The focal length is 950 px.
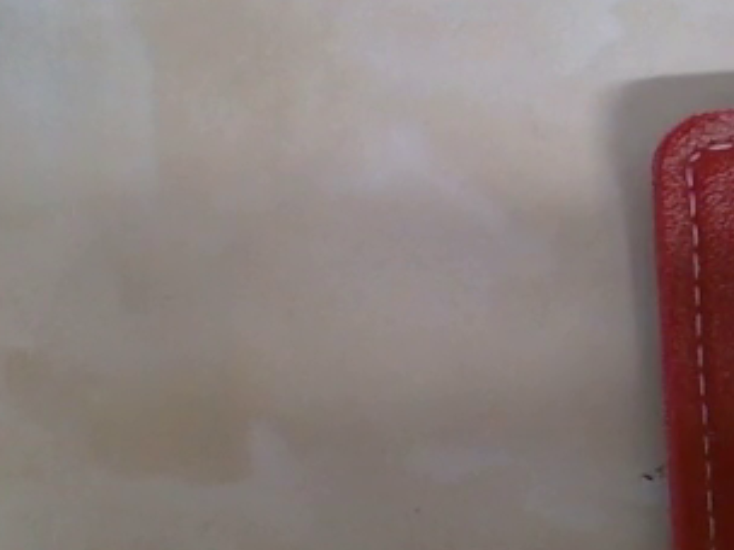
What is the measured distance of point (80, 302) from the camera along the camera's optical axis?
4.04 inches

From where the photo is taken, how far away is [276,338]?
101mm

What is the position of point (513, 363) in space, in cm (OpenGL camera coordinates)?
(1.5, -0.9, -9.9)

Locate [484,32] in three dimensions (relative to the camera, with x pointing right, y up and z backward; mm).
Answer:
(12, 24, -97)

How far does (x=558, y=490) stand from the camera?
0.099m

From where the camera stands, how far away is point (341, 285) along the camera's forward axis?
3.93 inches

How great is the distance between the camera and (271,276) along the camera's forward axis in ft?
0.330

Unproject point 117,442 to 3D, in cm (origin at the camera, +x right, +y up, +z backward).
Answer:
(-2.7, -1.8, -10.3)

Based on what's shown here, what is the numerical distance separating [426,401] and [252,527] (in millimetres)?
24

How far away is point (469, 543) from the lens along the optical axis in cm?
10.1

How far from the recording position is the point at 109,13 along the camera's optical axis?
100 millimetres

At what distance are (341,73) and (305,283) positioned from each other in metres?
0.022

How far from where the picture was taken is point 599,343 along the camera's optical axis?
0.321 ft

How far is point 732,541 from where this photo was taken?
97 millimetres

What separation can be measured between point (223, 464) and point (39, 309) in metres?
0.026

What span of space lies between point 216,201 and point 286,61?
16 mm
